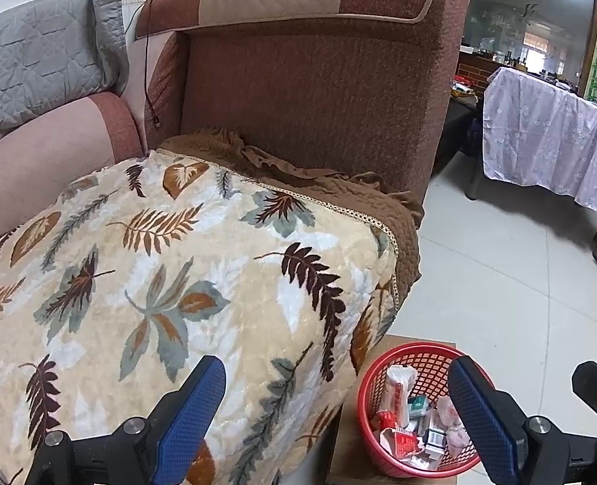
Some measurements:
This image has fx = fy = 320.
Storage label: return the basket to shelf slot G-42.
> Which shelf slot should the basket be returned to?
Slot G-42
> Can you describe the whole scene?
A sofa with brown and pinkish upholstery is covered by a cream throw patterned with autumn leaves. Beside it, a red basket full of small packages and other items sits on a brown surface, with pale floor tiles around it. A table with a light patterned cloth stands in the background, and dark gripper parts show along the bottom edge.
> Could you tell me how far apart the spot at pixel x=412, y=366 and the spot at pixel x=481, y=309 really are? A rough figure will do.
61 cm
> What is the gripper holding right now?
Nothing that can be seen
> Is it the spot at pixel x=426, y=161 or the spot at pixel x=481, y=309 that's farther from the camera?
the spot at pixel x=481, y=309
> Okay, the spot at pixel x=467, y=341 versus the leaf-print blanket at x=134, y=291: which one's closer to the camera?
the leaf-print blanket at x=134, y=291
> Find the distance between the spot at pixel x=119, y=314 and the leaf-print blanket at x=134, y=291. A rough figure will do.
4 cm
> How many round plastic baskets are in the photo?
There is one round plastic basket.
